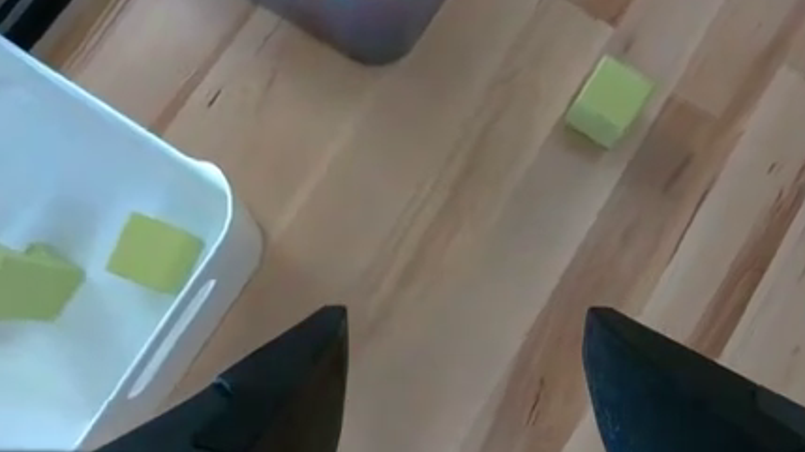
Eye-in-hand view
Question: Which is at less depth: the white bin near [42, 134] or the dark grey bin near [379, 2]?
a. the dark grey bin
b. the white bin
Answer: a.

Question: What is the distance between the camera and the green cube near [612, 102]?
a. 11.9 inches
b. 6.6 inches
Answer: a.

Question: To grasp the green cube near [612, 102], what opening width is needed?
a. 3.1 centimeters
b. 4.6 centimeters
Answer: a.

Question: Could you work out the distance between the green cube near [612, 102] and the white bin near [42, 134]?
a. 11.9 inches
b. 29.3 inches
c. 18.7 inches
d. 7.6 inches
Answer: a.

